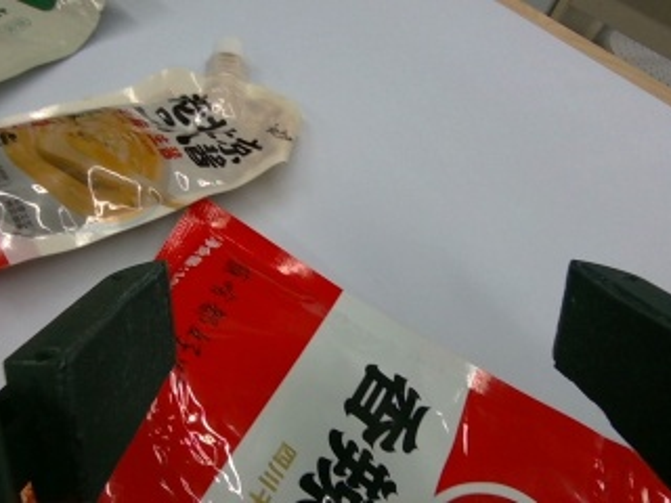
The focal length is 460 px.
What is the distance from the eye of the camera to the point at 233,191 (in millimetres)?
200

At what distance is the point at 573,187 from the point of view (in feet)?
0.83

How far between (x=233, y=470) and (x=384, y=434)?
48mm

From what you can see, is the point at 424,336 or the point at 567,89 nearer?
the point at 424,336

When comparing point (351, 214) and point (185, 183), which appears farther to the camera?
point (351, 214)

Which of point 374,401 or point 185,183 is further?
point 185,183

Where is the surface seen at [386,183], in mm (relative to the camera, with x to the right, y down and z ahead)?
(25, -33, 224)

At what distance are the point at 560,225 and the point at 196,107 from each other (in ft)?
0.62

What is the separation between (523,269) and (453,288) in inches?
1.54

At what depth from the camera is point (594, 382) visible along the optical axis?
0.09m

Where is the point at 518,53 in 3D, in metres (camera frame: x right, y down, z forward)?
(0.137, -0.148, 0.340)

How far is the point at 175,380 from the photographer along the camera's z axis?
0.408ft

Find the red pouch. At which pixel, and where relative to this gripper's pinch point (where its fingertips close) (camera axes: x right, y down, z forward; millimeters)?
(323, 420), offset (-10, 45, 25)

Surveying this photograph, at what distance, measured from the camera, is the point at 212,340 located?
135 mm

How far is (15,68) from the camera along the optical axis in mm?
212

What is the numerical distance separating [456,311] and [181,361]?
0.361 feet

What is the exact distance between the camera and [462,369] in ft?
0.56

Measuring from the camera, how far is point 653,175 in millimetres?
279
